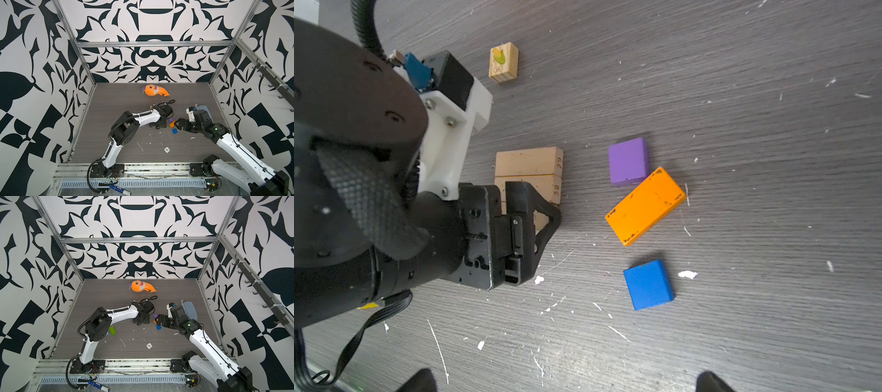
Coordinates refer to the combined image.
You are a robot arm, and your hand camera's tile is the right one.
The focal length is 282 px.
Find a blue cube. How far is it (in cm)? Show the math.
Location: (647, 285)
Endpoints: (629, 292), (669, 278)
Size in the image = √((669 - 629)² + (292 - 278)²) = 42 px
Physical size ≈ 3.1 cm
Distance = focal length · physical size / size in the image = 282 · 3.1 / 42 = 20.8 cm
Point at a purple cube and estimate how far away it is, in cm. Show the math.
Location: (628, 162)
Endpoints: (626, 140), (630, 180)
Size in the image = √((630 - 626)² + (180 - 140)²) = 40 px
Physical size ≈ 3.1 cm
Distance = focal length · physical size / size in the image = 282 · 3.1 / 40 = 21.9 cm
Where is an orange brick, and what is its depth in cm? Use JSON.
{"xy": [645, 205], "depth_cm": 21.8}
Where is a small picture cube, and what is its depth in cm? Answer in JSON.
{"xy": [502, 63], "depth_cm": 30.2}
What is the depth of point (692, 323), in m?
0.210
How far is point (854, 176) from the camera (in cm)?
17.0
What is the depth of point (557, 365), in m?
0.264
